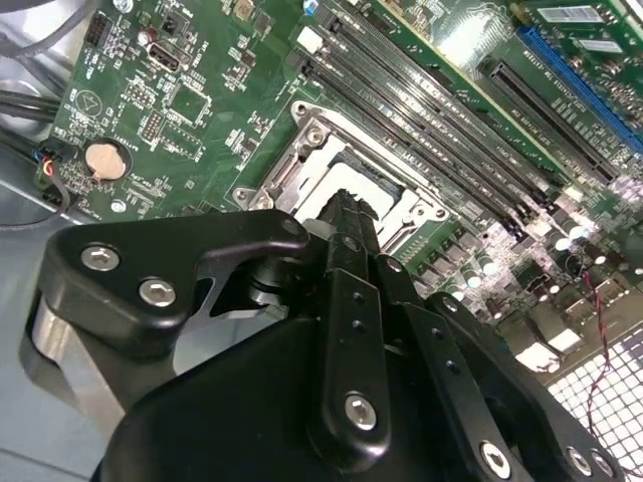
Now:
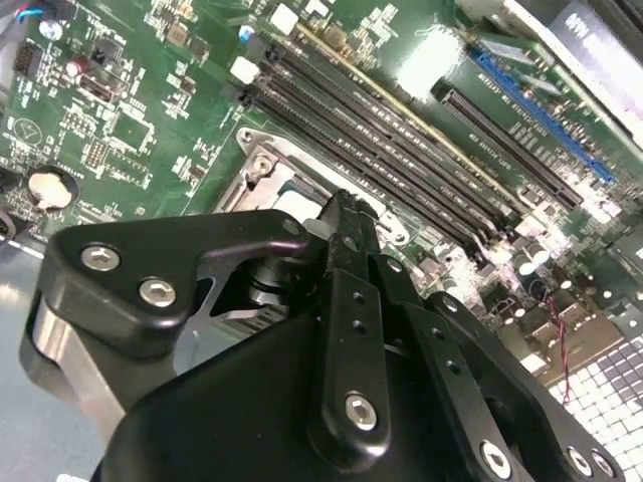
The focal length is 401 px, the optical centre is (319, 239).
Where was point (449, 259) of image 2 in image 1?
[486, 236]
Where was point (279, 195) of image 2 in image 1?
[329, 167]
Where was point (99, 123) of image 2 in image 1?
[159, 94]
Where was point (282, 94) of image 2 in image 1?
[338, 68]
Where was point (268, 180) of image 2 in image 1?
[320, 152]
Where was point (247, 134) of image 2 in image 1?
[301, 107]
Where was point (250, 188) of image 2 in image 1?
[301, 160]
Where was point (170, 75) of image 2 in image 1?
[232, 48]
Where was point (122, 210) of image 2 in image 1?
[172, 183]
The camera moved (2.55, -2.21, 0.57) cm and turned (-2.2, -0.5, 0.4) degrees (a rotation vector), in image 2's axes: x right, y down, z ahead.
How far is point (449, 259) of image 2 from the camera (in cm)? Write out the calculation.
In image 1: (486, 236)
Lens distortion: small
Without the rotation = (486, 236) rotated by (2.2, 0.5, -0.4) degrees = (490, 219)
Disparity in x = 490 − 449 = 41 px
Pixels from centre = 490 − 319 = 171 px
Depth = (focal length × move right − pixels from centre × move ahead) ÷ disparity = (401 × 2.55 − 171 × 0.57) ÷ 41 = (1022.55 − 97.47) ÷ 41 = 925.08 ÷ 41 = 22.6 cm
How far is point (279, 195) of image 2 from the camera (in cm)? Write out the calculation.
In image 1: (329, 167)
Lens distortion: small
Without the rotation = (329, 167) rotated by (2.2, 0.5, -0.4) degrees = (332, 151)
Disparity in x = 332 − 279 = 53 px
Pixels from centre = 332 − 319 = 13 px
Depth = (focal length × move right − pixels from centre × move ahead) ÷ disparity = (401 × 2.55 − 13 × 0.57) ÷ 53 = (1022.55 − 7.41) ÷ 53 = 1015.14 ÷ 53 = 19.2 cm
